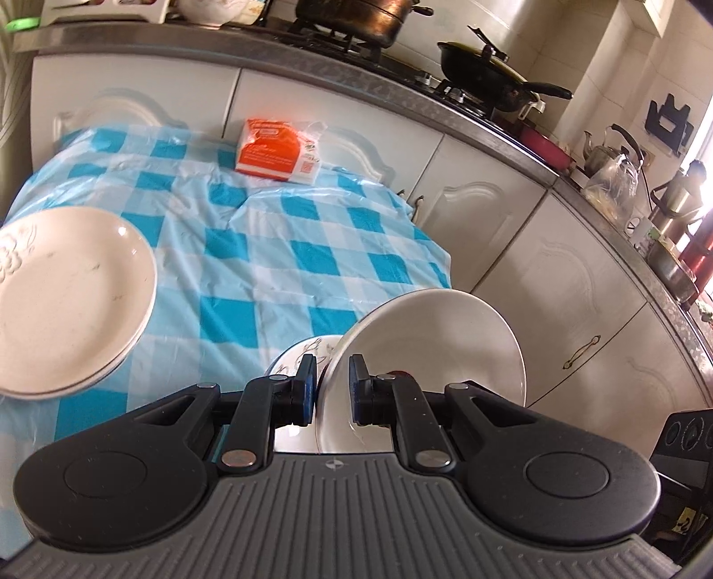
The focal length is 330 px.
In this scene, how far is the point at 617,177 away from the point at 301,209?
2.817ft

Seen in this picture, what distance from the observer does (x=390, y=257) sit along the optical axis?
0.43m

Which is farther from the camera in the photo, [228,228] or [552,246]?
[552,246]

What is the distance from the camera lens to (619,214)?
0.64 metres

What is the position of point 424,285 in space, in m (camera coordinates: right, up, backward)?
(0.100, -0.009, -0.415)

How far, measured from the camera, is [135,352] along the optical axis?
20.5 cm

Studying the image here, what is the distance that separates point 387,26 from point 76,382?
2.391 feet

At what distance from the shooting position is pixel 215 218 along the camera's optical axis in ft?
1.16

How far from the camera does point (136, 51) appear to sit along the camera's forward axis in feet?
1.01

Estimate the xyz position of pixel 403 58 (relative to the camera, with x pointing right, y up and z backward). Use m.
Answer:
(0.184, 0.703, -0.871)

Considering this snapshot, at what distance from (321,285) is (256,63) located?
13.07 inches

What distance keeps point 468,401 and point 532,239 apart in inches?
33.91

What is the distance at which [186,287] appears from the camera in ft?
0.88

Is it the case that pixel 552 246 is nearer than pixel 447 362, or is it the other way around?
pixel 447 362

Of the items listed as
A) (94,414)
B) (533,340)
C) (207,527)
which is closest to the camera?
(207,527)

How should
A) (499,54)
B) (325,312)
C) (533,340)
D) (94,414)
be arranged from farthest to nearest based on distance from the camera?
(533,340)
(499,54)
(325,312)
(94,414)

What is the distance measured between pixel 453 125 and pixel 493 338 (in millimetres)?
502

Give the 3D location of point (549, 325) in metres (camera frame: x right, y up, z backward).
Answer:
(0.553, -0.128, -0.767)

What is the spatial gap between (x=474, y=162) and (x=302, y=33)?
0.47m

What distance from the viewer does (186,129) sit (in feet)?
1.43

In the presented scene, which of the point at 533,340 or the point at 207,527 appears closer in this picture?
the point at 207,527

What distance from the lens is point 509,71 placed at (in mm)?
580

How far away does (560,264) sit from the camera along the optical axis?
0.71 m
